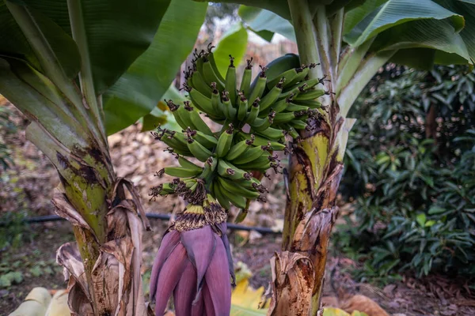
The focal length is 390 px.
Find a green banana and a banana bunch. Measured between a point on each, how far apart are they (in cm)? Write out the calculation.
Green banana: pixel (231, 80), depth ≈ 89.8 cm
Banana bunch: pixel (241, 128), depth ≈ 91.0 cm
Offset across the image ≈ 11.2 cm
Depth offset = 91.0 − 89.8 = 1.2 cm
Straight-line distance = √(offset across the image² + depth offset²) = √(11.2² + 1.2²) = 11.3 cm
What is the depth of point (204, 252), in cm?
73.3
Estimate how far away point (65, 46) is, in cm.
99.3
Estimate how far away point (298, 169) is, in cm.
96.5
